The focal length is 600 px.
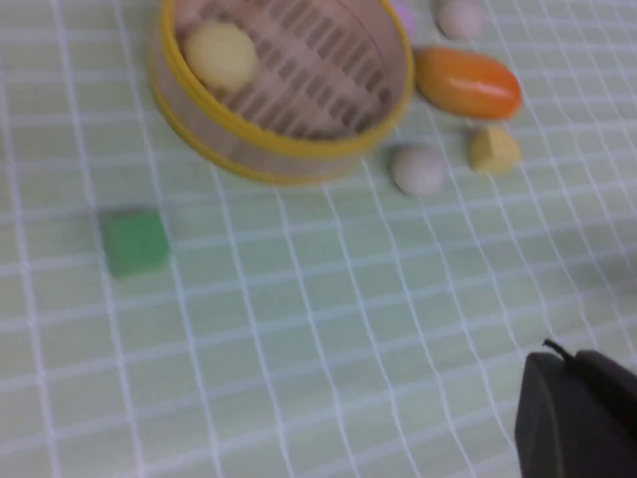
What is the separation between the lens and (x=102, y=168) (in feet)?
1.520

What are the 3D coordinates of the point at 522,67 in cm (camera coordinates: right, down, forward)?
(24.8, -20.9, 72.8)

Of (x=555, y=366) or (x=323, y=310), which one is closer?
(x=555, y=366)

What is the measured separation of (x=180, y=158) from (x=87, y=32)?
0.430ft

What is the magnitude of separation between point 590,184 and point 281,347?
441 millimetres

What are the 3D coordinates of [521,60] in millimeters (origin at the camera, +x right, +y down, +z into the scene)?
(249, -218, 732)

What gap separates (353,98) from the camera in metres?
0.548

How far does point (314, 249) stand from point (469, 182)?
7.97 inches

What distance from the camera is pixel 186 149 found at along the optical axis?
1.635ft

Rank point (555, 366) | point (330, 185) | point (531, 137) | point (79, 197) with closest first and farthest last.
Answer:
1. point (555, 366)
2. point (79, 197)
3. point (330, 185)
4. point (531, 137)

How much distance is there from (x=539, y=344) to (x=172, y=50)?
0.418 meters

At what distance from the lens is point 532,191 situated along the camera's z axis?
0.650 meters

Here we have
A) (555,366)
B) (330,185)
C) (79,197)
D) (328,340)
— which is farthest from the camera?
(330,185)

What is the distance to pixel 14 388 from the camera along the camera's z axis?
15.05 inches

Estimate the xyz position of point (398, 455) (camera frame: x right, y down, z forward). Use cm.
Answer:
(6.3, 17.0, 46.8)

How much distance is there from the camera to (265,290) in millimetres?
478

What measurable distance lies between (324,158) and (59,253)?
0.675 ft

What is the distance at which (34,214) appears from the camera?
0.430 m

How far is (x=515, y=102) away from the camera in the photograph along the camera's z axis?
606 mm

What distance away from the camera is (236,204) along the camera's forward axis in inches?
19.59

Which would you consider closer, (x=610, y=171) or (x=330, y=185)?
(x=330, y=185)

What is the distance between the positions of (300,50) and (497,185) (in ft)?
0.823

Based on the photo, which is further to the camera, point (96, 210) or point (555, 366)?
point (96, 210)
